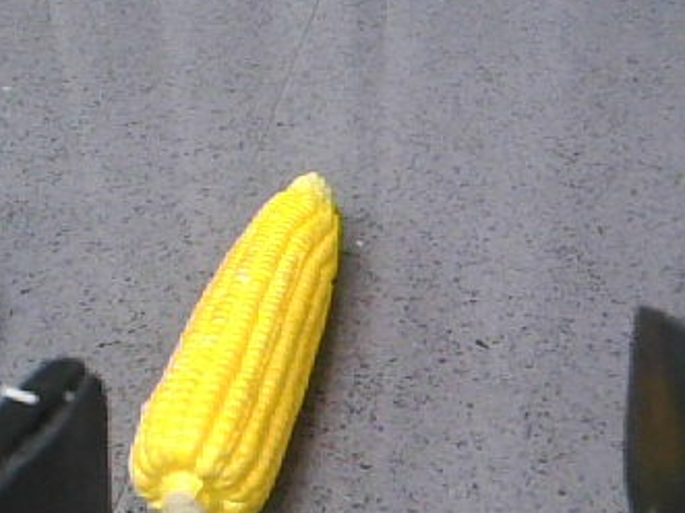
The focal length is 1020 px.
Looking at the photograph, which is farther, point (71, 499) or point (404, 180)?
point (404, 180)

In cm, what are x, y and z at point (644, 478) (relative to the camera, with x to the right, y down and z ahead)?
(3.3, 2.4, 11.5)

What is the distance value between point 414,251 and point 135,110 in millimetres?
189

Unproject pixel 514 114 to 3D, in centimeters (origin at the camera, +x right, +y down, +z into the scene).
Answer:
(9.6, -7.9, 56.1)

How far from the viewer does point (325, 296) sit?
412 millimetres

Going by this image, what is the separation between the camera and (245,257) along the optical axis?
40.0 centimetres

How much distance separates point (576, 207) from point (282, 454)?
21.2 centimetres

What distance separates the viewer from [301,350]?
38.0cm

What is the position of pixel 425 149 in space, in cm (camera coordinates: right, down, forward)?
(4.4, -5.6, 53.5)

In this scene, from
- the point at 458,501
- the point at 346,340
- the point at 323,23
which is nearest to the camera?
the point at 458,501

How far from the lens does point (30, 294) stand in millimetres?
450

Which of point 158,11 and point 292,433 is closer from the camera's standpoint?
point 292,433

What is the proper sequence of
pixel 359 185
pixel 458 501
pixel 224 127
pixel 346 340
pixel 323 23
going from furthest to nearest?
pixel 323 23 → pixel 224 127 → pixel 359 185 → pixel 346 340 → pixel 458 501

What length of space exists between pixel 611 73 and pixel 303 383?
1.039 feet

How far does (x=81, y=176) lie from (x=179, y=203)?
5.6 cm

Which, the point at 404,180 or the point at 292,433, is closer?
the point at 292,433

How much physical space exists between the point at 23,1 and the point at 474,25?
11.61 inches

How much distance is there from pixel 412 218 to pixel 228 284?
5.17 inches

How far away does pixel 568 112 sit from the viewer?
0.561m

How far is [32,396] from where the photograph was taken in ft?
0.338

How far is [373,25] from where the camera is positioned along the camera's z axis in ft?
2.093

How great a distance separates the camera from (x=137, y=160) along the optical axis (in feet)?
1.723

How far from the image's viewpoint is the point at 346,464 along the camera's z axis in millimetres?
383
